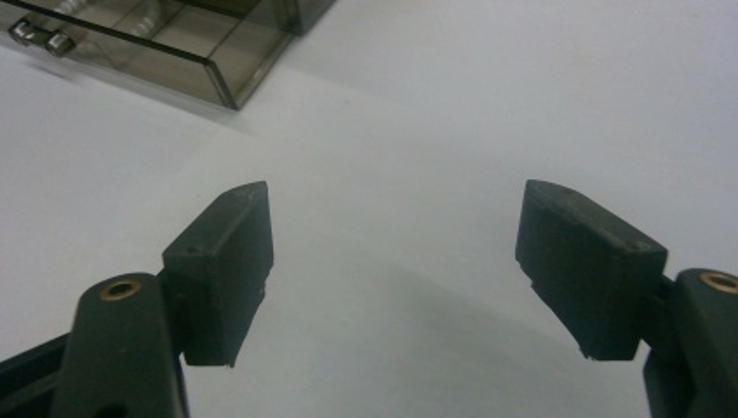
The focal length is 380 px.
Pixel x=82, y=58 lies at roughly 207 mm from the camera.
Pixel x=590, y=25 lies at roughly 221 mm from the camera.
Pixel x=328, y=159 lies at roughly 175 mm from the camera.
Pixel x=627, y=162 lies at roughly 173 mm from the camera.
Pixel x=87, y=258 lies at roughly 151 mm from the camera.
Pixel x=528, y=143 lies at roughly 179 mm from the camera.
